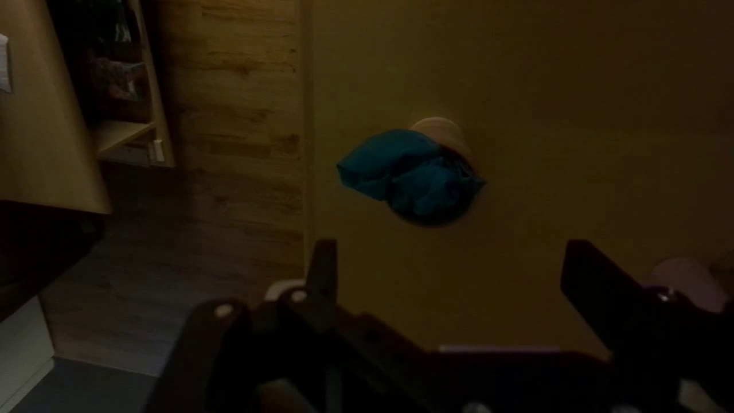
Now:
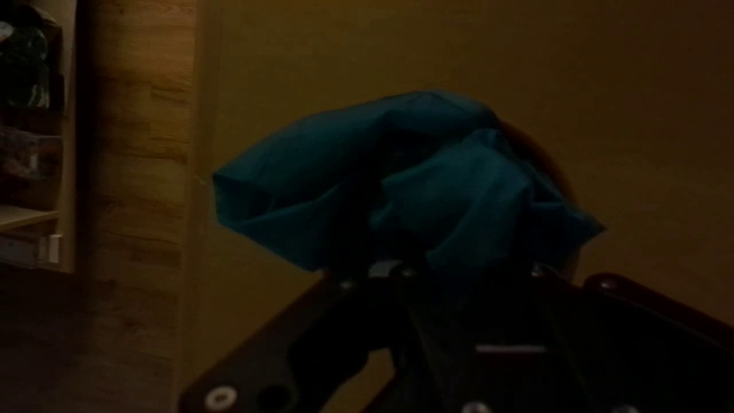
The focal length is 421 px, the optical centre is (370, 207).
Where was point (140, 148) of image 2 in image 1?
[202, 62]
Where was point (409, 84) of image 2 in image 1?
[414, 90]
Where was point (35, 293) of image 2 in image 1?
[145, 182]
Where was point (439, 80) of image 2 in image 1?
[430, 87]
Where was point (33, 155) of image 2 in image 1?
[130, 81]
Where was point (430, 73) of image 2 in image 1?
[425, 84]
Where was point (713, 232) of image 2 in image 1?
[571, 157]
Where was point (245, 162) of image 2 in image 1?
[351, 164]
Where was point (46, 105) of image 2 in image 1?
[128, 40]
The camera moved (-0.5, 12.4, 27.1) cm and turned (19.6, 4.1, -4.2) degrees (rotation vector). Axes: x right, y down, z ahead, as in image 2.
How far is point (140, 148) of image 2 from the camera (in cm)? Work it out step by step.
Same point in image 1: (202, 62)
Lens distortion: small
Without the rotation = (202, 62) rotated by (-19.6, -4.1, 4.2) degrees = (183, 197)
Shift in y = 197 - 148 = 49 px
Pixels from centre = 197 - 207 = -10 px
Depth = (focal length * move down - pixels from centre * move ahead) / shift = (421 * 12.4 - (-10) * 27.1) / 49 = (5220.4 - (-271)) / 49 = 5491.4 / 49 = 112.1 cm
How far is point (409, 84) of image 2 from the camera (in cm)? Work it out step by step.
Same point in image 1: (414, 90)
Lens distortion: small
Without the rotation = (414, 90) rotated by (-19.6, -4.1, 4.2) degrees = (385, 239)
Shift in y = 239 - 84 = 155 px
Pixels from centre = 239 - 207 = 32 px
Depth = (focal length * move down - pixels from centre * move ahead) / shift = (421 * 12.4 - 32 * 27.1) / 155 = (5220.4 - 867.2) / 155 = 4353.2 / 155 = 28.1 cm
